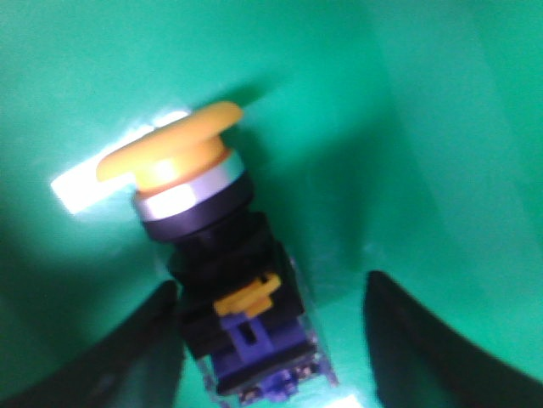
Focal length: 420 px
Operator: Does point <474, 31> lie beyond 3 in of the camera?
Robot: yes
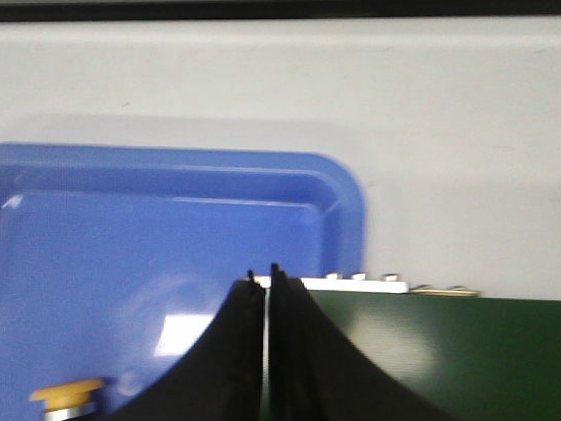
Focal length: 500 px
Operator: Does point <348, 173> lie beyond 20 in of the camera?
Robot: no
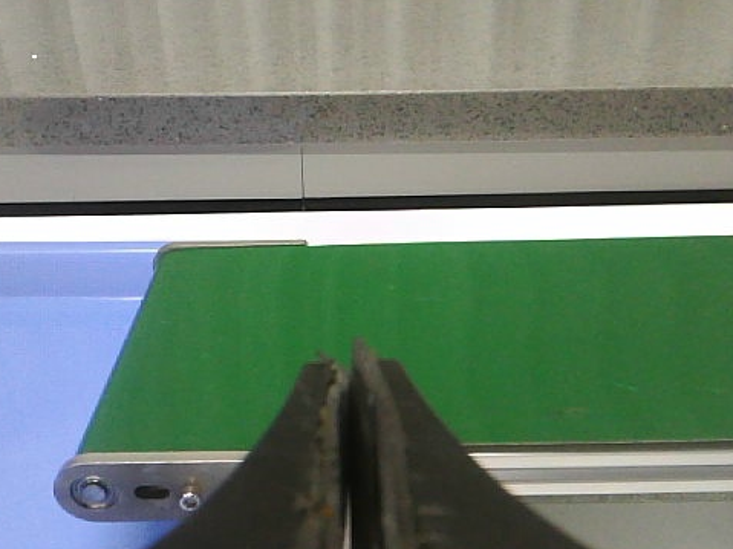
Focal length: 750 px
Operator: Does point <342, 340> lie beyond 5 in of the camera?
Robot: yes
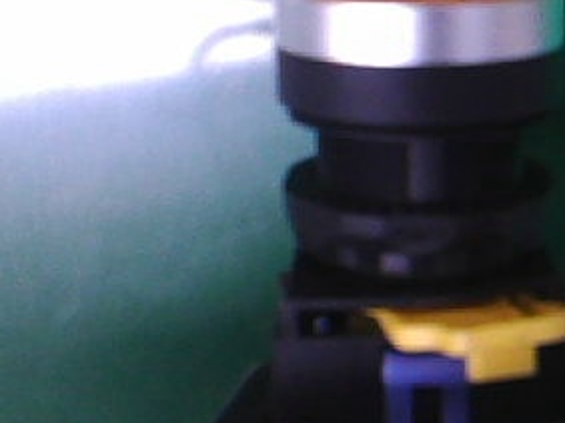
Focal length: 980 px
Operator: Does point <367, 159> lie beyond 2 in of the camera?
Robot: yes
